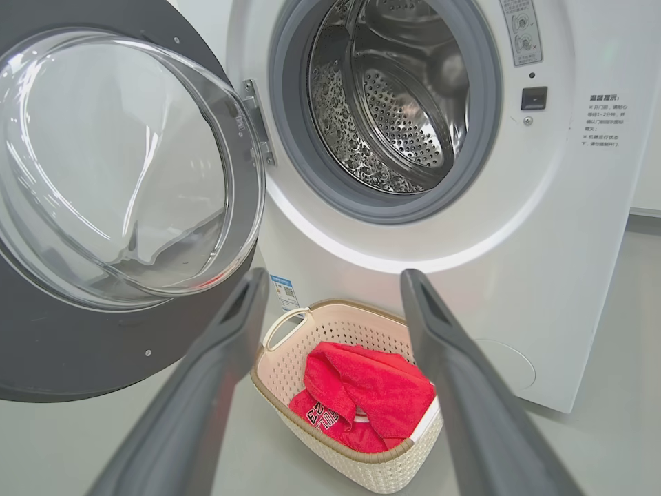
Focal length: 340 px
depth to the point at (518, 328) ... 45 centimetres
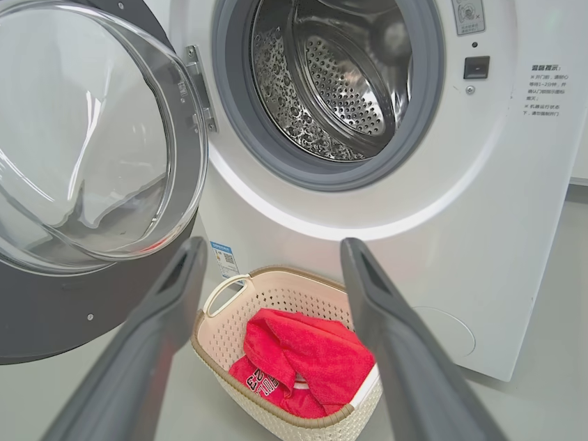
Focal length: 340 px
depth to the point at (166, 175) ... 38 centimetres
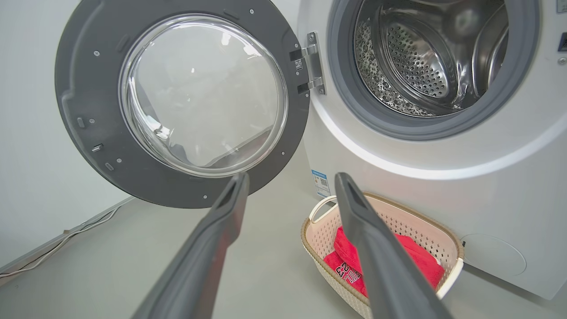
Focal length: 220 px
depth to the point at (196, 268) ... 6 centimetres
